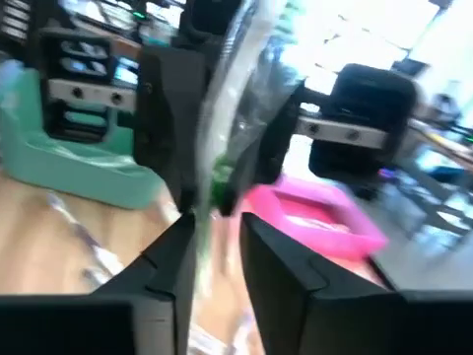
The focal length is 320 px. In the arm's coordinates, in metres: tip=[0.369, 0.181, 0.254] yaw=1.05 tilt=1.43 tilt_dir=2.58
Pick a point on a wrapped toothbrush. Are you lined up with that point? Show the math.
Wrapped toothbrush: pixel (219, 172)
Spot straight below the gripper: below the image
Offset right in the image ~ -0.009 m
Offset up in the image ~ -0.001 m
Image right, in the arm's axes = (cos(yaw), sin(yaw)) = (cos(1.05), sin(1.05)) = (0.498, 0.867)
Image up, in the arm's axes = (-sin(yaw), cos(yaw)) = (-0.867, 0.498)
Move = offset right * image right + offset up * image up = -0.009 * (0.498, 0.867) + (-0.001) * (-0.867, 0.498) = (-0.004, -0.008) m
Target = tip + move = (0.369, 0.181) + (-0.004, -0.008) = (0.365, 0.173) m
Length of the move = sqrt((-0.004)**2 + (-0.008)**2) = 0.009 m
Lined up (within 0.02 m)? 0.009 < 0.02, so yes
